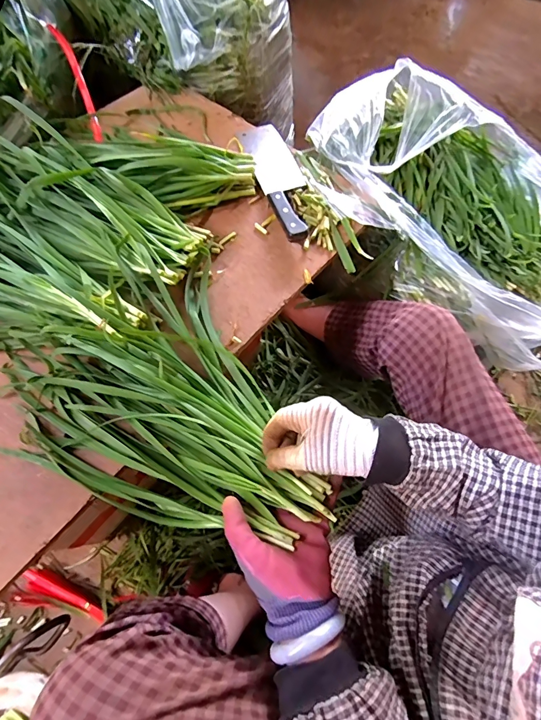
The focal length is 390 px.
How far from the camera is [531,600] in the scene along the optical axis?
26.5 cm

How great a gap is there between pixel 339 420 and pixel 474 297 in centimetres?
39.0

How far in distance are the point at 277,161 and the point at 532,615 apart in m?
0.65

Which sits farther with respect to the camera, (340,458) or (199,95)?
(199,95)

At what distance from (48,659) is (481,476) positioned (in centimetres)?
76.2

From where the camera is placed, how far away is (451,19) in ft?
5.28

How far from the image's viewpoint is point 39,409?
0.45 m

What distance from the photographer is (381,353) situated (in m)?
0.56

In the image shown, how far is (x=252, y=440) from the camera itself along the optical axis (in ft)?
1.36

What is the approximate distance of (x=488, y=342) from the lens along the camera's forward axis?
0.65 m

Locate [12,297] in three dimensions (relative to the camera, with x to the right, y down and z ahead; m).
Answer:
(-0.299, -0.072, 0.448)

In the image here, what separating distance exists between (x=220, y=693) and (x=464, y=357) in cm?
44.3

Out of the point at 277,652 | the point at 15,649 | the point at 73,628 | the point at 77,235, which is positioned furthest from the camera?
the point at 73,628

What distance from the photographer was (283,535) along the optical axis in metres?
0.39

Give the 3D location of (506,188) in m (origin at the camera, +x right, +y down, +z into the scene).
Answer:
(0.488, -0.355, 0.797)

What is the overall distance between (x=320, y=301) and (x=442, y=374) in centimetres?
33.6

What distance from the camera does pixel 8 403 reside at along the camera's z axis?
1.489 ft

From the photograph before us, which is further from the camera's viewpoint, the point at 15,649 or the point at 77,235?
the point at 77,235

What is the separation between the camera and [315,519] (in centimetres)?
40.0

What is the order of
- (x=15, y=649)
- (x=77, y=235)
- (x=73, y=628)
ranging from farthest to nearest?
(x=73, y=628)
(x=77, y=235)
(x=15, y=649)

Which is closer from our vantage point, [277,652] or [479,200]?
[277,652]

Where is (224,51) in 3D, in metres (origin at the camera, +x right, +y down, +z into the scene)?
(-0.082, -0.544, 0.680)

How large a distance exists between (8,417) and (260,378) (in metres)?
0.42
